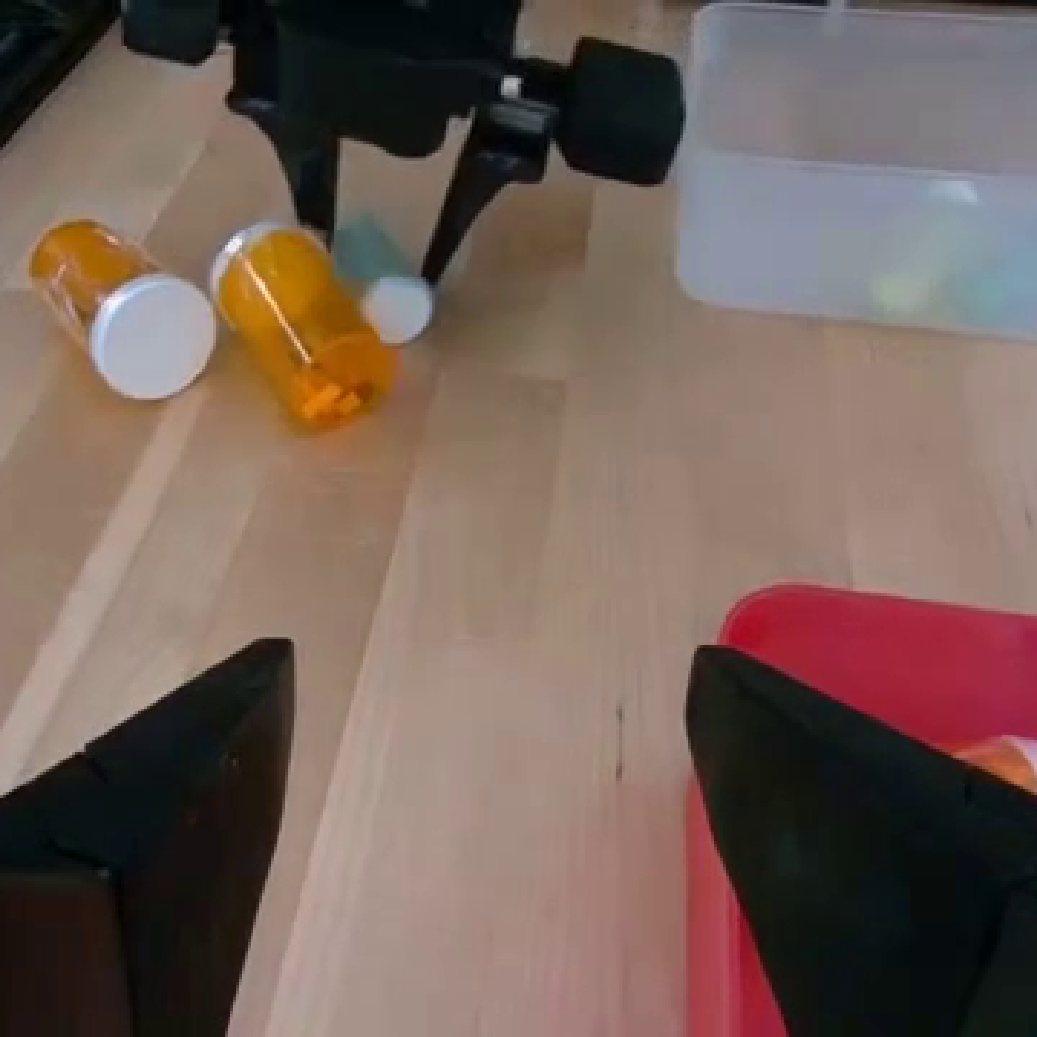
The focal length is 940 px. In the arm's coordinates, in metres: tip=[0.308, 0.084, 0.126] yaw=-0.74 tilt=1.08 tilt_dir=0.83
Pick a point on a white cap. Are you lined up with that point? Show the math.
White cap: pixel (156, 321)
Where the gripper would land if lowered straight down: (467, 1017)
Error right in the image ~ -0.100 m
Error up in the image ~ 0.211 m
Image right, in the arm's axes = (cos(yaw), sin(yaw)) = (cos(-0.74), sin(-0.74)) = (0.738, -0.674)
Image up, in the arm's axes = (-sin(yaw), cos(yaw)) = (0.674, 0.738)
Move = error right * image right + error up * image up = -0.100 * (0.738, -0.674) + 0.211 * (0.674, 0.738) = (0.068, 0.223) m
Target = tip + move = (0.308, 0.084) + (0.068, 0.223) = (0.376, 0.307) m
Distance to move = sqrt(0.068**2 + 0.223**2) = 0.233 m
Lined up (within 0.02 m)? 0.233 >= 0.02, so no
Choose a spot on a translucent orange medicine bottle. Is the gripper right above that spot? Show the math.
Translucent orange medicine bottle: pixel (324, 358)
Where the gripper would land if lowered straight down: (467, 1017)
Error right in the image ~ -0.041 m
Error up in the image ~ 0.197 m
Image right, in the arm's axes = (cos(yaw), sin(yaw)) = (cos(-0.74), sin(-0.74)) = (0.738, -0.674)
Image up, in the arm's axes = (-sin(yaw), cos(yaw)) = (0.674, 0.738)
Move = error right * image right + error up * image up = -0.041 * (0.738, -0.674) + 0.197 * (0.674, 0.738) = (0.103, 0.173) m
Target = tip + move = (0.308, 0.084) + (0.103, 0.173) = (0.411, 0.257) m
Distance to move = sqrt(0.103**2 + 0.173**2) = 0.201 m
Lined up (within 0.02 m)? 0.201 >= 0.02, so no
